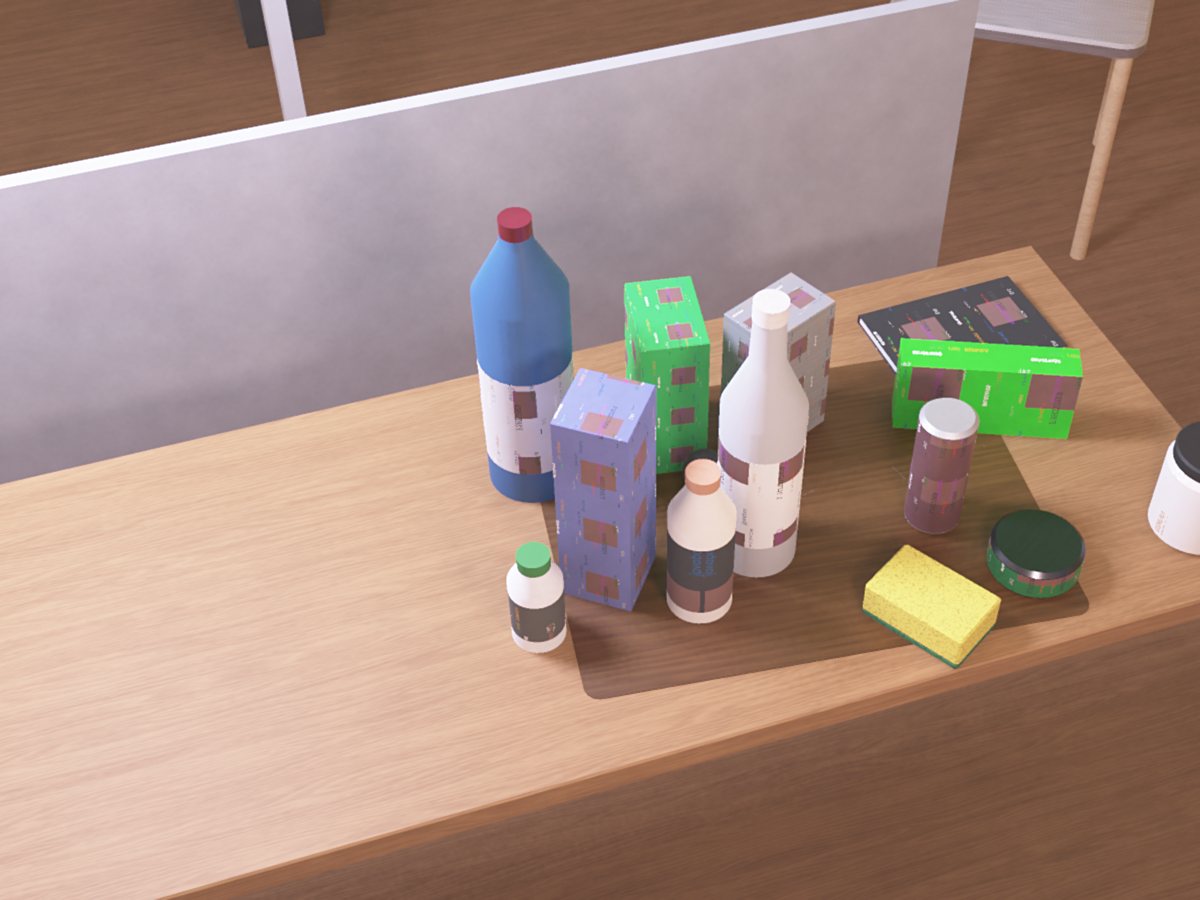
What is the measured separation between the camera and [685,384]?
149.4 centimetres

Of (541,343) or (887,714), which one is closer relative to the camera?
(541,343)

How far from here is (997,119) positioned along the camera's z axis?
3348mm

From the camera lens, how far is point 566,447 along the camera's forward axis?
1.33 m

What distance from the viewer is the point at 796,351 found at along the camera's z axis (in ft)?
4.95

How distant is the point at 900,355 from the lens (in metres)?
1.57

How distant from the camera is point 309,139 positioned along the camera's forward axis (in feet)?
5.48

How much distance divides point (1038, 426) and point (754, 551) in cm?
34.3

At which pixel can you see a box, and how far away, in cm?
[670, 363], 147.2 cm

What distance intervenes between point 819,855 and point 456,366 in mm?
824

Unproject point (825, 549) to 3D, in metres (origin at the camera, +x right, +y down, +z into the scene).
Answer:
(0.212, 0.093, 1.502)

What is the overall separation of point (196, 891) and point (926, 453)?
0.73 m

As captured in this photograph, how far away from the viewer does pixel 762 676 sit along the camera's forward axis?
4.601ft

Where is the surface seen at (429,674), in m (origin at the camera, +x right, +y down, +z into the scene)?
(-0.151, 0.198, 1.413)

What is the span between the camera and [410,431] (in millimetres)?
1627

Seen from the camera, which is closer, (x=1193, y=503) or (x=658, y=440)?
(x=1193, y=503)

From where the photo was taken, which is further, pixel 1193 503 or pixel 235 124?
pixel 235 124

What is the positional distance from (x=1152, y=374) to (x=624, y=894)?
135.8 cm
